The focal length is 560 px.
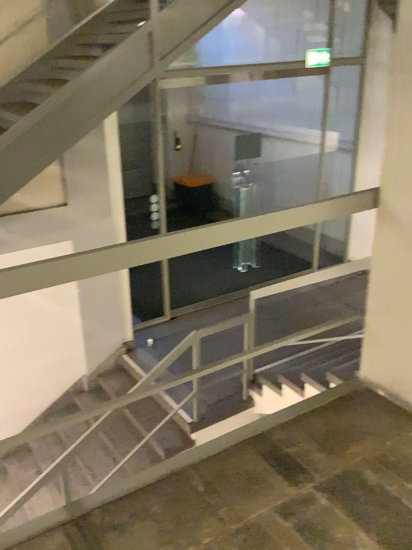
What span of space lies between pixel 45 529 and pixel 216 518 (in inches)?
22.3

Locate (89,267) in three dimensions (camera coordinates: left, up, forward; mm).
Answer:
(337, 20, 1618)

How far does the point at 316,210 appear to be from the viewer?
6.90 ft

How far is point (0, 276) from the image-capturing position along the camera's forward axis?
1.58m

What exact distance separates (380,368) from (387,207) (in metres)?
0.70

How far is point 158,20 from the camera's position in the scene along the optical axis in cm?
379

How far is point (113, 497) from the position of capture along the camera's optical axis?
6.41 ft

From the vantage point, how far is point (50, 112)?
354cm

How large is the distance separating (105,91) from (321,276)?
202 centimetres

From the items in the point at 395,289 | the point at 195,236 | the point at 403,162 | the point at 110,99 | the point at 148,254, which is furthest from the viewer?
the point at 110,99

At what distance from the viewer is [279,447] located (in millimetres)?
2186

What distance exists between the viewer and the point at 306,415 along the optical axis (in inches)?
92.9

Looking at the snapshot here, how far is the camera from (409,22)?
2.00m

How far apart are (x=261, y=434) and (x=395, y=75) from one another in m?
1.46

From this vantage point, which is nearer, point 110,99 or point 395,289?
point 395,289

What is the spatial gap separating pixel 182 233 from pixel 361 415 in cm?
113

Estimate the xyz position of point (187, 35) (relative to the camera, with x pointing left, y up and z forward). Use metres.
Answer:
(0.13, 1.67, 3.89)

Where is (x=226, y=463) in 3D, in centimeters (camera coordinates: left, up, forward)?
(-8, -71, 212)

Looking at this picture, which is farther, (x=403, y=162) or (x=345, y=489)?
(x=403, y=162)

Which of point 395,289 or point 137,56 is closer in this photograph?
point 395,289

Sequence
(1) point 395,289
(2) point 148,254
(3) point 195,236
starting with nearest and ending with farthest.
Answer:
(2) point 148,254
(3) point 195,236
(1) point 395,289

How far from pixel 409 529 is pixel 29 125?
3.02 meters

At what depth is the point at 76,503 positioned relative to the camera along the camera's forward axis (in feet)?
6.27
